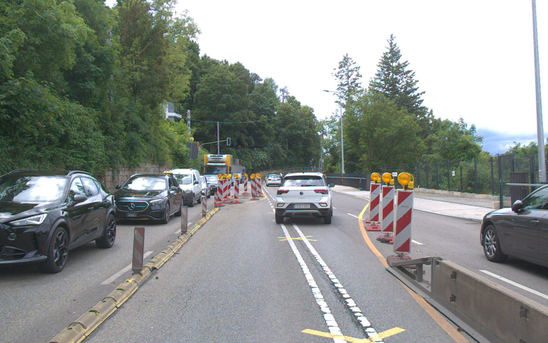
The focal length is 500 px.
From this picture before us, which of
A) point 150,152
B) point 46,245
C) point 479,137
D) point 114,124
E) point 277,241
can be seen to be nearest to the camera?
point 46,245

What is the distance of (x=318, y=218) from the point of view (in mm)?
15416

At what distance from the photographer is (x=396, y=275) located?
779 cm

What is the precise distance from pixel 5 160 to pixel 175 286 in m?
9.16

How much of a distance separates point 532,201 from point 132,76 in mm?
29654

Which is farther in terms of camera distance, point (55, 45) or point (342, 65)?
point (342, 65)

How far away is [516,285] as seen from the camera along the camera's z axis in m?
7.01

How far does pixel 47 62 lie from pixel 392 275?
12.7 meters

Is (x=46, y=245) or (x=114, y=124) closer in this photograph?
(x=46, y=245)

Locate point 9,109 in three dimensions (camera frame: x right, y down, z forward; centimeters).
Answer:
(-707, -157, 1334)

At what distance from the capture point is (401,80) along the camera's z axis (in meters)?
62.9

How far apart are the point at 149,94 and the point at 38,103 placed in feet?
56.4

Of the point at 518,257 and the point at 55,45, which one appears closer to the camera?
the point at 518,257

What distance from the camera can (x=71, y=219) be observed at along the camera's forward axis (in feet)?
26.3

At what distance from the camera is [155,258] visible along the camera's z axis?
9.20 meters

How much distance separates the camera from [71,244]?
26.7 ft

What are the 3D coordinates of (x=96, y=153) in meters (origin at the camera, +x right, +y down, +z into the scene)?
(-7.42, -0.73, 20.90)

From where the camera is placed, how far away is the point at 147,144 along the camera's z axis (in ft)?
100

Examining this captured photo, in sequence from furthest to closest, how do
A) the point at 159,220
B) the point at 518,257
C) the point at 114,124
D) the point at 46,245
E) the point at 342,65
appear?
1. the point at 342,65
2. the point at 114,124
3. the point at 159,220
4. the point at 518,257
5. the point at 46,245

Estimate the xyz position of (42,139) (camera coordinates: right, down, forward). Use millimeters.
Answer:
(-7482, -973, 16177)

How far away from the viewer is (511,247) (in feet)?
28.9

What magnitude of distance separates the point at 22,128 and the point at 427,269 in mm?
11397

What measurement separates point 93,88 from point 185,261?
46.4 feet
